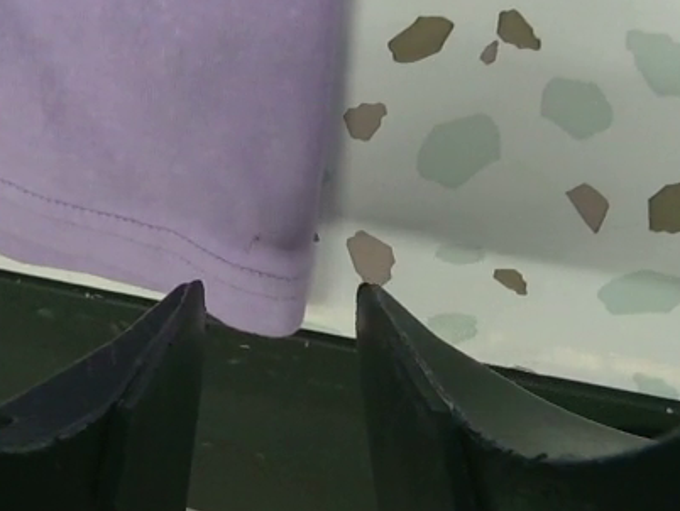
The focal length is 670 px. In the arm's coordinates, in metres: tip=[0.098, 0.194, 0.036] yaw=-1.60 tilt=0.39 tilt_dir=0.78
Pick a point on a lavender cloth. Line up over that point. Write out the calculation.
Lavender cloth: at (38, 31)
Where the gripper would land: (306, 243)
Gap right in the image ≈ -0.066 m
Gap up in the image ≈ 0.047 m
Image right, in the arm's axes = (cos(yaw), sin(yaw)) = (cos(-1.60), sin(-1.60)) = (-0.029, -1.000)
Image up, in the arm's axes = (-sin(yaw), cos(yaw)) = (1.000, -0.029)
Move = gap right × image right + gap up × image up = -0.066 × (-0.029, -1.000) + 0.047 × (1.000, -0.029) = (0.049, 0.065) m
Goal = tip + move = (0.098, 0.194) + (0.049, 0.065) = (0.147, 0.259) m
Length of the move = √(0.049² + 0.065²) = 0.081 m
Lined up before the move (within 0.02 m)? 0.081 ≥ 0.02, so no
